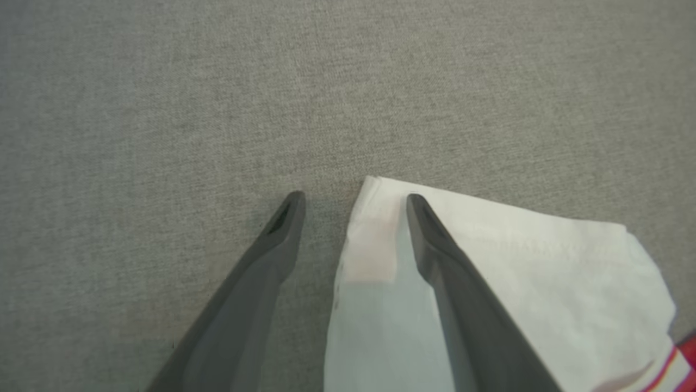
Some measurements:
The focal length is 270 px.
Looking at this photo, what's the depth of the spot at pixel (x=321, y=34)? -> 0.126 m.
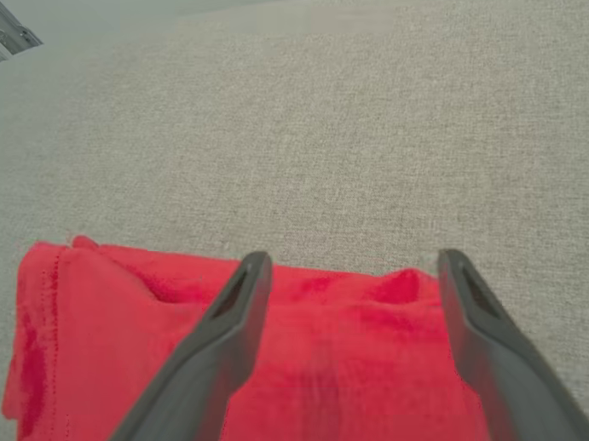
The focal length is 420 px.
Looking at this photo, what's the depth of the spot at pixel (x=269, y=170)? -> 0.255 m.
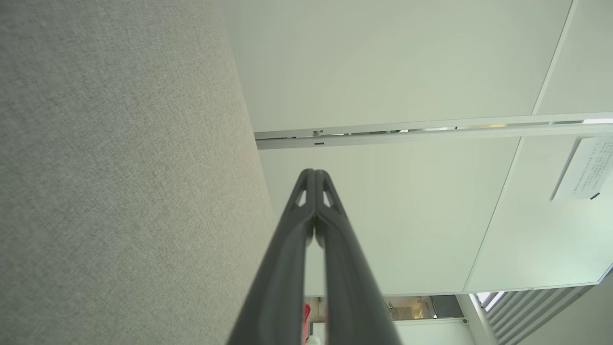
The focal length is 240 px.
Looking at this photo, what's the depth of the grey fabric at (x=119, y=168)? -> 0.168 m.
